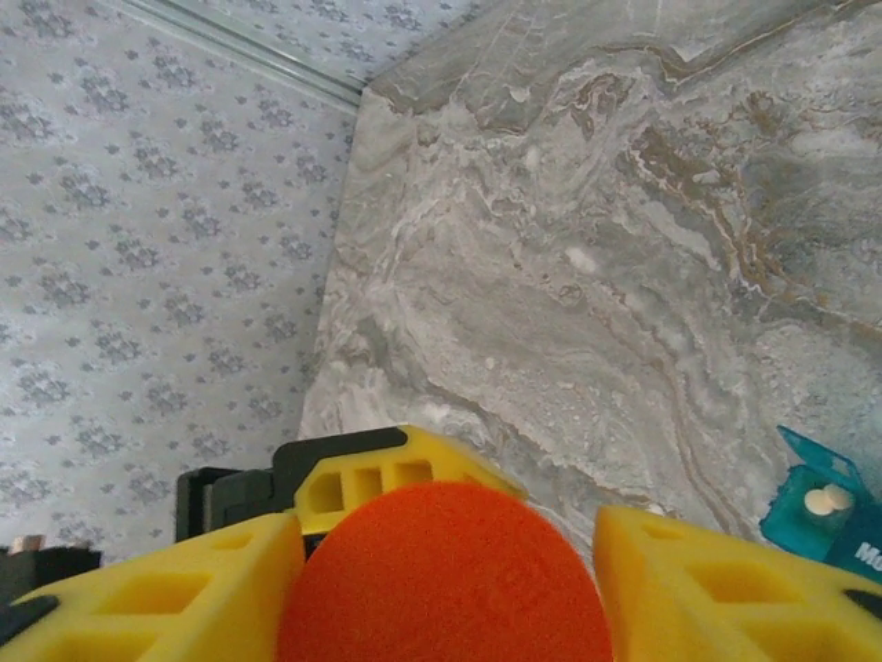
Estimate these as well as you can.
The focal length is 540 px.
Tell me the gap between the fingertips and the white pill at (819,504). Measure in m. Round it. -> Roughly 0.23 m.
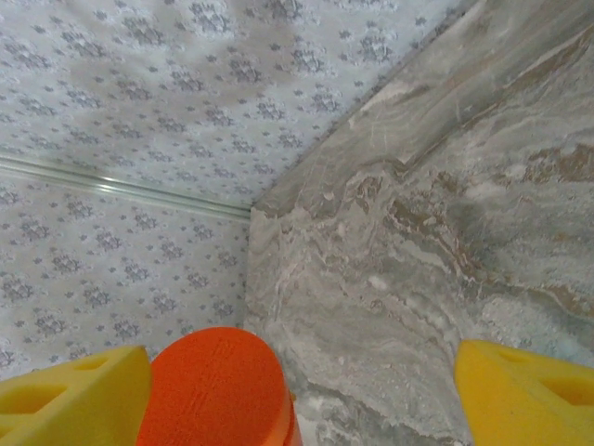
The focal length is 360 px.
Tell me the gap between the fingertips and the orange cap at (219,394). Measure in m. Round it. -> Roughly 0.04 m.
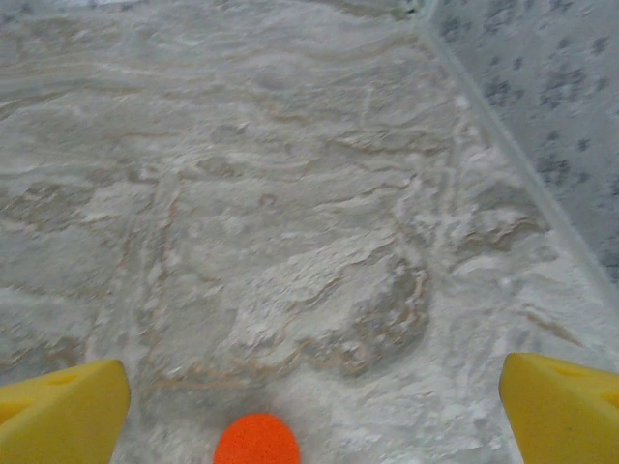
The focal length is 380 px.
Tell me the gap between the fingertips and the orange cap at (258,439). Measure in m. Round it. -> Roughly 0.16 m.
